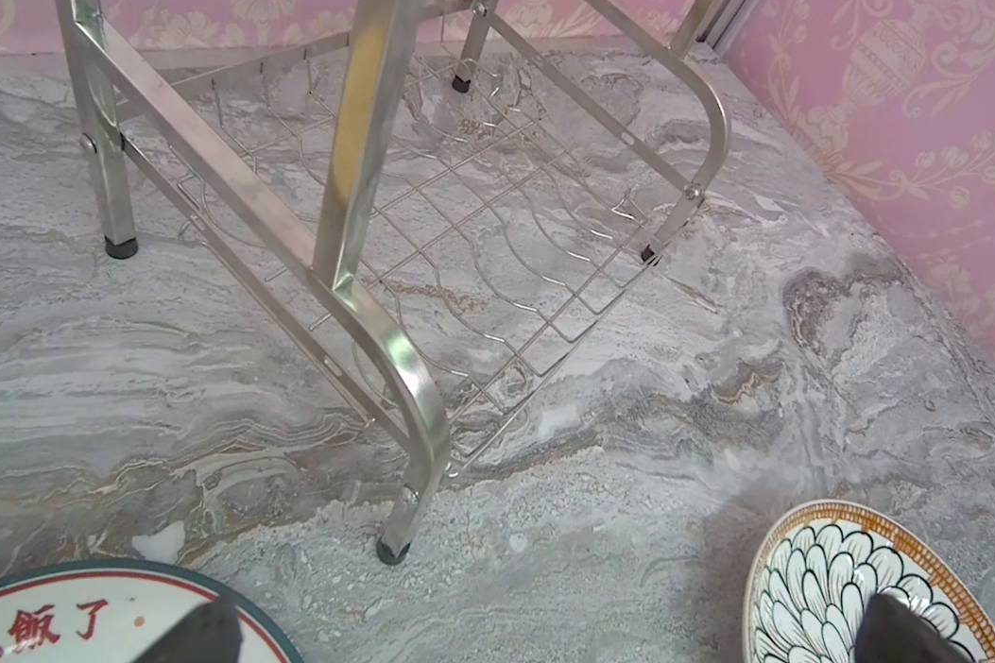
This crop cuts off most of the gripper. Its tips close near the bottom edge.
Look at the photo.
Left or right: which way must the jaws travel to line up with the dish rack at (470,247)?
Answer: left
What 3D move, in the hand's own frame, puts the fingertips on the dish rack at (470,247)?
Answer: 0.053 m left; 0.116 m down; 0.375 m forward
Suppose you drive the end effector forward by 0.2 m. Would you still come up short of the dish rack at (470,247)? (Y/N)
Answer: Y
